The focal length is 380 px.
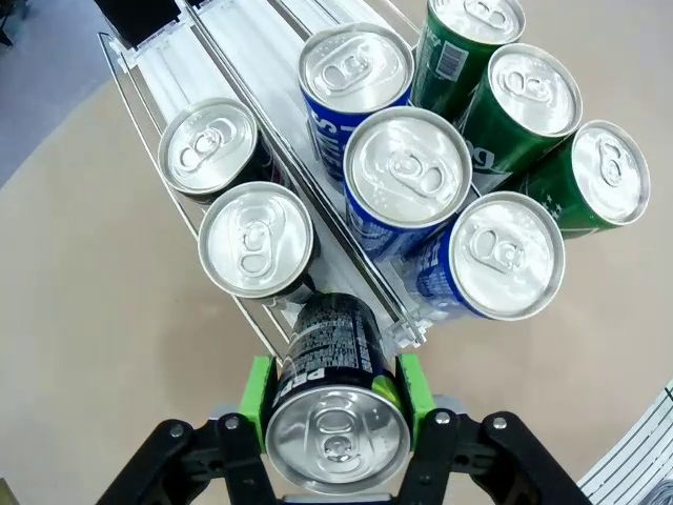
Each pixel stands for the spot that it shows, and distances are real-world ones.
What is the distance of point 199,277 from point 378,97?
0.678ft

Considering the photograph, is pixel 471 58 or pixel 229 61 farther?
pixel 229 61

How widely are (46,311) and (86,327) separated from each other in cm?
5.8

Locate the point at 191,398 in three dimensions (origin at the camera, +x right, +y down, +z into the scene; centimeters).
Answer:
(-12.1, 11.8, 28.0)

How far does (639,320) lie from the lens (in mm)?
272

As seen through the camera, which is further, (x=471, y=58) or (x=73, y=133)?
(x=73, y=133)

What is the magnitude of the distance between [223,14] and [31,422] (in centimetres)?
47.3

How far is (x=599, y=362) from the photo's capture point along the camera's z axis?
10.63 inches

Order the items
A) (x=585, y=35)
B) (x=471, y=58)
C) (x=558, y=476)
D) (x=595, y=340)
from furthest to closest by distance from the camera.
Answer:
(x=585, y=35) > (x=595, y=340) > (x=471, y=58) > (x=558, y=476)

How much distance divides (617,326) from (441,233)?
0.819 ft

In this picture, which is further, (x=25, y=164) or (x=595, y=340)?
(x=25, y=164)

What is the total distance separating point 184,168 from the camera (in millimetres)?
164

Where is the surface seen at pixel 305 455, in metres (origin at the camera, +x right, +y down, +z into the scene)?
(-0.011, 0.066, 0.113)

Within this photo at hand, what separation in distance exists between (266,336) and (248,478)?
20.5 centimetres

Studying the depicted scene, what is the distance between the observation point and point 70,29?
0.331 m

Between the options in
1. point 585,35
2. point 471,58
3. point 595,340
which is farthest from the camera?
point 585,35

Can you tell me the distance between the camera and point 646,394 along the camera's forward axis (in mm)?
264

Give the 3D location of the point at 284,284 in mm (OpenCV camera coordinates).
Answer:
(-22, 12, 154)

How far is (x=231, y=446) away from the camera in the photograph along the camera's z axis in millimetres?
92

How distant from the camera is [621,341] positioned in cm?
27.1

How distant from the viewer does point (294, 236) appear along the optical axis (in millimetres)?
156

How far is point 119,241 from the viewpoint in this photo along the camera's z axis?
29.5 cm
